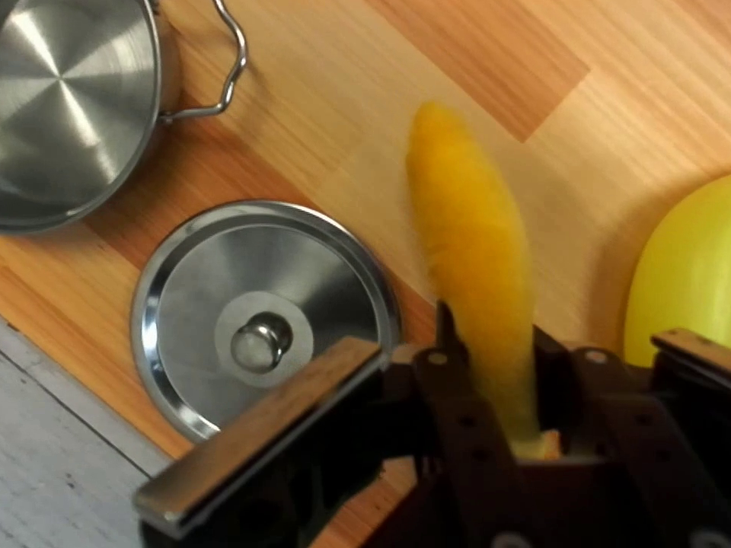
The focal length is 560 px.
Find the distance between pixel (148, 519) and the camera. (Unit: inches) 3.2 inches
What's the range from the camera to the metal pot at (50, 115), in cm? 19.3 centimeters
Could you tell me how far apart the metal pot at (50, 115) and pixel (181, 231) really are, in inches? 2.2 inches
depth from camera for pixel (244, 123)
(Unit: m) 0.194 meters
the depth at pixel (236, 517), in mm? 86 millimeters
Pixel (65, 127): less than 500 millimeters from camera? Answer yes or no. yes
